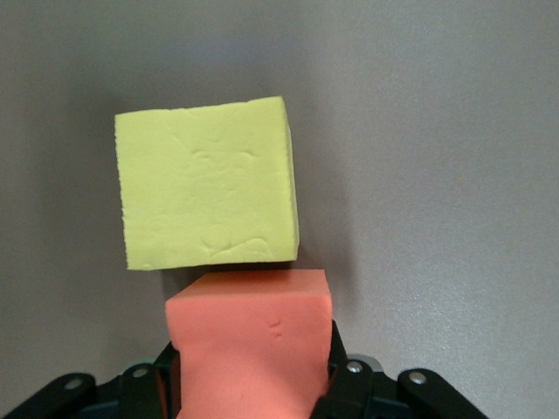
Q: I'm about to grab the yellow cube at <208, 195>. How wide is it?
[A] 12 cm
[B] 6 cm
A: [B] 6 cm
Q: What depth would a depth sensor at the camera report for the red cube at <251, 335>?
[A] 12 cm
[B] 5 cm
[C] 8 cm
[D] 20 cm
A: [A] 12 cm
Q: Need depth of the yellow cube at <208, 195> from the camera.
[A] 25 cm
[B] 6 cm
[C] 50 cm
[D] 12 cm
A: [D] 12 cm
